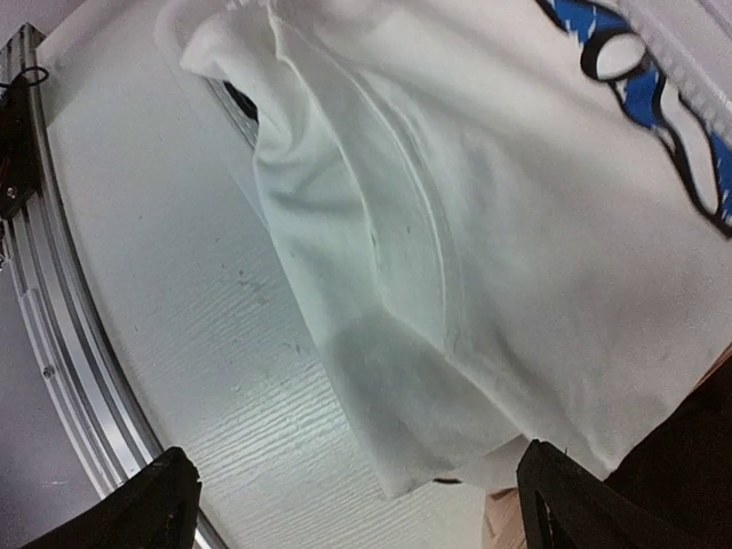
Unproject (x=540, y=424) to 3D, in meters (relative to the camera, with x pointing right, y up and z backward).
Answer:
(0.065, -0.053, -0.124)

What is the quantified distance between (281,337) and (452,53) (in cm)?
20.9

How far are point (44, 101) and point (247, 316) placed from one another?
0.39m

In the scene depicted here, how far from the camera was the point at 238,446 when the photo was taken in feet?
0.88

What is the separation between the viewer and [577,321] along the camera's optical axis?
13.0cm

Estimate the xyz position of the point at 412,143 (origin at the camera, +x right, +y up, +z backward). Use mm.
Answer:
(22, 54, -153)

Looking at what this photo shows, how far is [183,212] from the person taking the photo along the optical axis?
0.29m

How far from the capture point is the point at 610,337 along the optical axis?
0.13 m

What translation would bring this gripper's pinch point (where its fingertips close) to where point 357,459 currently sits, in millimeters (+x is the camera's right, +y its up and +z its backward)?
(-1, -77, -162)

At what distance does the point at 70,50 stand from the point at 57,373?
15.12 inches

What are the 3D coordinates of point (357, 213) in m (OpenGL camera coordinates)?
(0.000, 0.024, -0.151)

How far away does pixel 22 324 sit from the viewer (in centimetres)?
29.6

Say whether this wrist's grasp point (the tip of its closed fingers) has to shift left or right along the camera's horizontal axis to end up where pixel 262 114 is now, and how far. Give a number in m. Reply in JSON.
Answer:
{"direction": "left", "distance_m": 0.042}

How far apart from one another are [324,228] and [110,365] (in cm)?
25.4

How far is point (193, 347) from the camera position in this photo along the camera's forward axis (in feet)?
0.92

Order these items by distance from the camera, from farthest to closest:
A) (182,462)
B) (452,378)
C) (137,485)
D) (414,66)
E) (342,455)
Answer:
(342,455) > (414,66) > (452,378) > (182,462) > (137,485)

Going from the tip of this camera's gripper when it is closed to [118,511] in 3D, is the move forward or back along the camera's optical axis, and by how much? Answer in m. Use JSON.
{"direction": "back", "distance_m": 0.034}

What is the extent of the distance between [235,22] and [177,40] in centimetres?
4.0

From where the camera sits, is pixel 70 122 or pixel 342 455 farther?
pixel 70 122

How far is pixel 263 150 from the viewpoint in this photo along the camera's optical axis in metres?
0.15

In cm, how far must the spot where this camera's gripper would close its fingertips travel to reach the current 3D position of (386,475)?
4.9

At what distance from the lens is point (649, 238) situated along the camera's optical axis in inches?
5.18

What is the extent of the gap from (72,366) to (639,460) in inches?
18.42

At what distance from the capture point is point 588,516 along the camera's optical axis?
0.06 m

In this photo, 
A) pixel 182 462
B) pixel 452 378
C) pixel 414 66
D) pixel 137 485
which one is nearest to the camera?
pixel 137 485

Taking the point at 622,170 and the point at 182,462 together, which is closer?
the point at 182,462

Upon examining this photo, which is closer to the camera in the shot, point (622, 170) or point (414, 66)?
point (622, 170)
